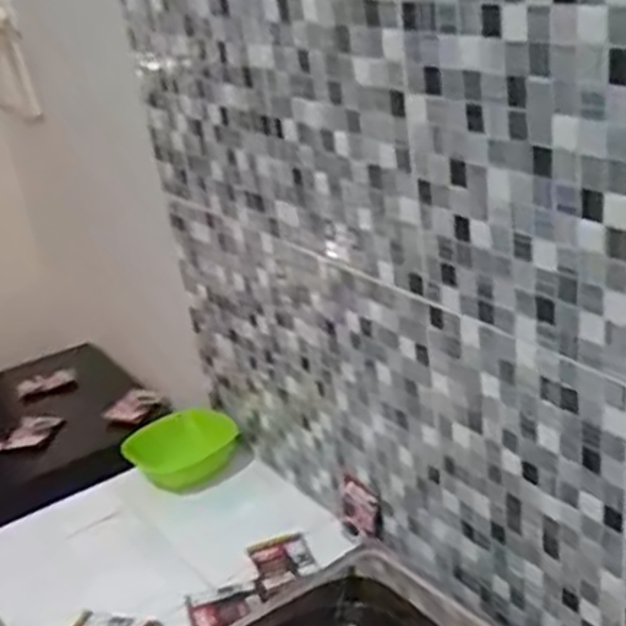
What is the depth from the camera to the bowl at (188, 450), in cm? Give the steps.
Edge pixels: (121, 447), (238, 447)
Real span across the view ≈ 17.5 cm
Span in pixels = 238 − 121 = 117 px
Focal length ≈ 870 px
Distance from the camera = focal length × real span ÷ span in pixels = 870 × 17.5 ÷ 117 = 130.1 cm
